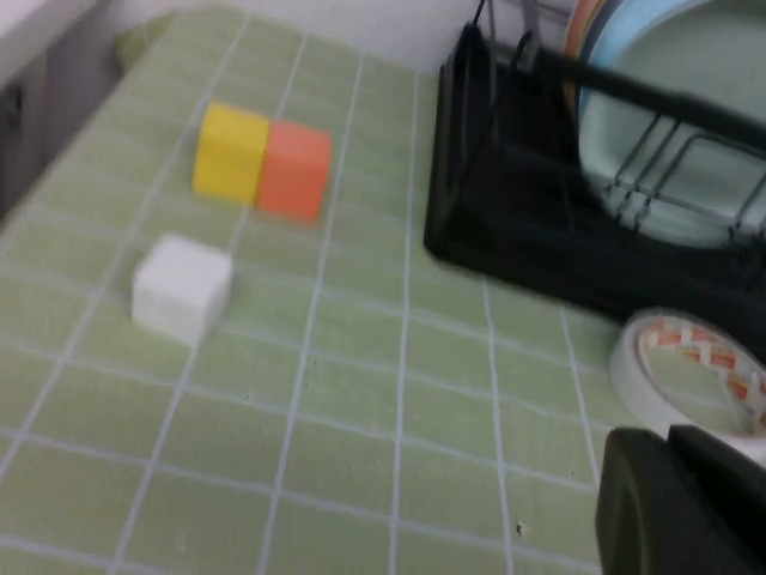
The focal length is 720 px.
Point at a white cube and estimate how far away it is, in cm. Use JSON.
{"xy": [181, 289], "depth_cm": 32.4}
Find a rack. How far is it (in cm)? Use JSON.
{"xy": [503, 229], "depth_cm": 43.5}
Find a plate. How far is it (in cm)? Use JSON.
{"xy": [680, 66], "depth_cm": 47.9}
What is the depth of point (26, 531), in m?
0.252
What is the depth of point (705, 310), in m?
0.452
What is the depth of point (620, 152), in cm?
49.7
